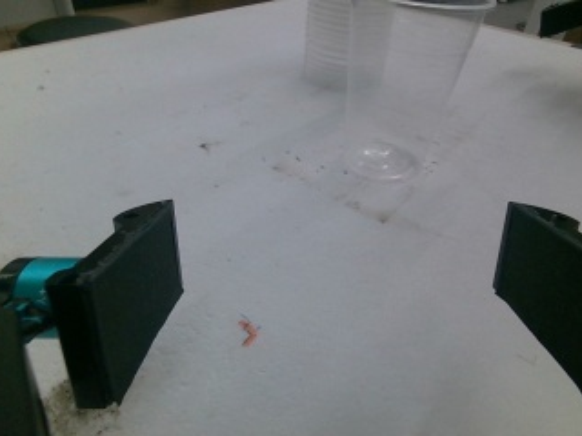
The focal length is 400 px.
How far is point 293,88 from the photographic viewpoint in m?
0.33

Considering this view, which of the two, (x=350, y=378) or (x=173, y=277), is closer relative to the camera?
(x=173, y=277)

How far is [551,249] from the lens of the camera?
0.08m

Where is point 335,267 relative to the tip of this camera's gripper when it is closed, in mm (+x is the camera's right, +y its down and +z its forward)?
(7, 14, 61)

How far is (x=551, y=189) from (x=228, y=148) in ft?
0.65

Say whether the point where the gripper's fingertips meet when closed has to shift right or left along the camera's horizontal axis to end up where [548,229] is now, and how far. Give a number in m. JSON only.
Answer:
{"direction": "right", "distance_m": 0.043}

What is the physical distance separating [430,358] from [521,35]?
0.57 meters

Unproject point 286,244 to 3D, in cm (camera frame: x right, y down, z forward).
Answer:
(-0.2, 1.2, 18.4)

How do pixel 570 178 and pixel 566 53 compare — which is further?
pixel 566 53

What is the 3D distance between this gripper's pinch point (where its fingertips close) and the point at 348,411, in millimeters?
56

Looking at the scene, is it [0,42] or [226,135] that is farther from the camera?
[0,42]

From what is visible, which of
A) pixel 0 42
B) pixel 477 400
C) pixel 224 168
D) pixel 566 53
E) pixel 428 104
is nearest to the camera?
pixel 477 400

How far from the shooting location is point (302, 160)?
24.2cm

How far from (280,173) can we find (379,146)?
0.190 ft

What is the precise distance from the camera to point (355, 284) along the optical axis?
16.7 cm

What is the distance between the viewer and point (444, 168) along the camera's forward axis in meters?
0.24

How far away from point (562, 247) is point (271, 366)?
0.314ft

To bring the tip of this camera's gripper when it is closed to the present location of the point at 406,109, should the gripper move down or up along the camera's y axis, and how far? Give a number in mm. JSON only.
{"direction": "up", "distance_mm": 64}

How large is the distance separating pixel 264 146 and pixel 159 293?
0.17 meters

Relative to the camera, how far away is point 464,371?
13.8 cm

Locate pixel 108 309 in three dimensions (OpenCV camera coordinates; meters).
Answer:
(-0.032, 0.016, 0.070)

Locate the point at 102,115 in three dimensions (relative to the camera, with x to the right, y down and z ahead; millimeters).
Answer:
(-129, -71, 273)

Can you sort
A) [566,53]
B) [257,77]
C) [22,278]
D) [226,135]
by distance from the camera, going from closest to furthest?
[22,278]
[226,135]
[257,77]
[566,53]

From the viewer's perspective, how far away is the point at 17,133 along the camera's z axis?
0.25 m

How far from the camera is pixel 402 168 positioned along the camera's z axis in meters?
0.23

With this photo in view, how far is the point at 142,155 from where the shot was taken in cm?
23.7

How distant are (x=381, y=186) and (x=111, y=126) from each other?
17.8 centimetres
